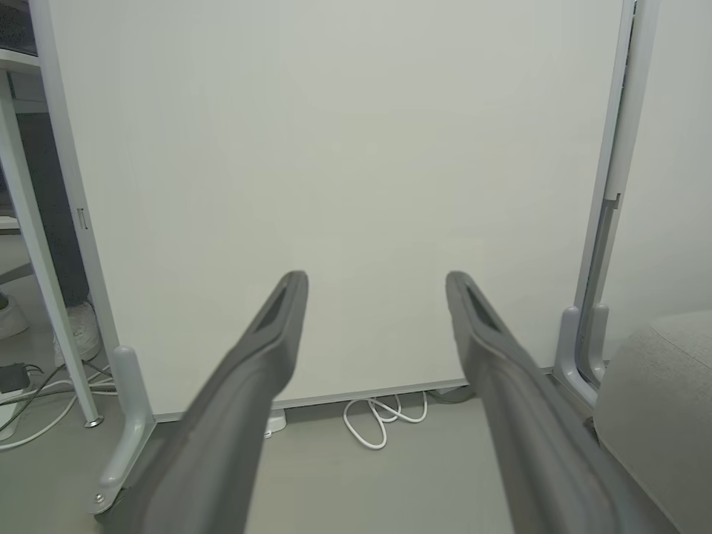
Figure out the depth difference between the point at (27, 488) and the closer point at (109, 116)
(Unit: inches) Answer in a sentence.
Along the depth axis, the point at (27, 488) lies beyond the point at (109, 116) by 5.0 inches.
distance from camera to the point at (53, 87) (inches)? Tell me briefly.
The point at (53, 87) sits 23.1 inches from the camera.
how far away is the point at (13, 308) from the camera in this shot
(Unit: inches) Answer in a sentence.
In this image, the depth of the point at (13, 308) is roughly 53.8 inches.
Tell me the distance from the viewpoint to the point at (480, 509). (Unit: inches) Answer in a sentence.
Along the camera's viewing axis, the point at (480, 509) is 25.0 inches out.
